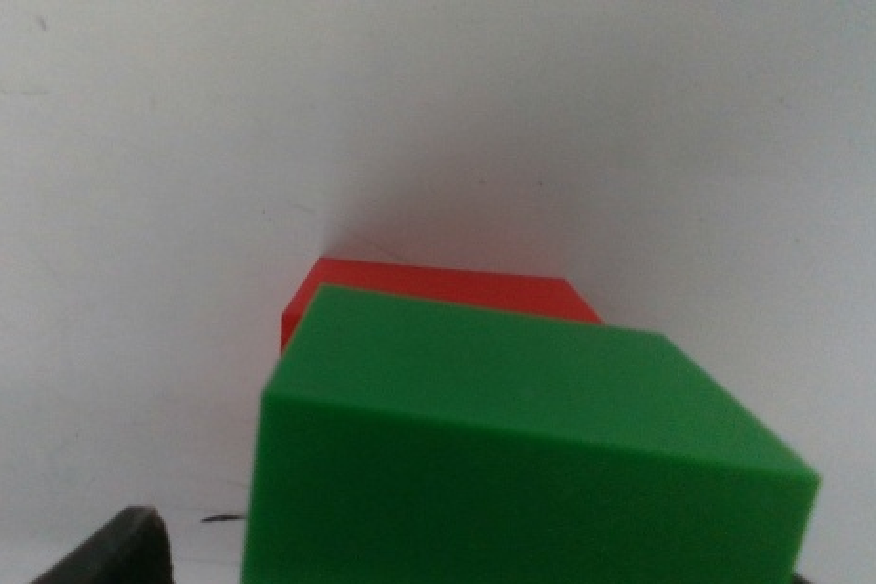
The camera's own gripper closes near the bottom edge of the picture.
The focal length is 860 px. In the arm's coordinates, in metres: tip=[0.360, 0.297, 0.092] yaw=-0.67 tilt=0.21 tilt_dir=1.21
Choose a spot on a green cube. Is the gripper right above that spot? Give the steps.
Green cube: at (518, 506)
Going straight down, the gripper lands at: (411, 466)
Error right in the image ≈ 0.011 m
Error up in the image ≈ 0.025 m, ignoring height (the point only appears below the landing spot because of the viewpoint)
Image right, in the arm's axes = (cos(yaw), sin(yaw)) = (cos(-0.67), sin(-0.67)) = (0.784, -0.621)
Image up, in the arm's axes = (-sin(yaw), cos(yaw)) = (0.621, 0.784)
Move = error right × image right + error up × image up = 0.011 × (0.784, -0.621) + 0.025 × (0.621, 0.784) = (0.024, 0.013) m
New position = tip + move = (0.360, 0.297) + (0.024, 0.013) = (0.384, 0.310) m
Length of the move = √(0.024² + 0.013²) = 0.027 m
Lined up (within 0.02 m)? 0.027 ≥ 0.02, so no
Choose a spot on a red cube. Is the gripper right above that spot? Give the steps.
Red cube: at (479, 289)
Going straight down, the gripper lands at: (411, 466)
Error right in the image ≈ 0.013 m
Error up in the image ≈ 0.037 m
Image right, in the arm's axes = (cos(yaw), sin(yaw)) = (cos(-0.67), sin(-0.67)) = (0.784, -0.621)
Image up, in the arm's axes = (-sin(yaw), cos(yaw)) = (0.621, 0.784)
Move = error right × image right + error up × image up = 0.013 × (0.784, -0.621) + 0.037 × (0.621, 0.784) = (0.033, 0.021) m
New position = tip + move = (0.360, 0.297) + (0.033, 0.021) = (0.393, 0.318) m
Length of the move = √(0.033² + 0.021²) = 0.039 m
Lined up (within 0.02 m)? 0.039 ≥ 0.02, so no
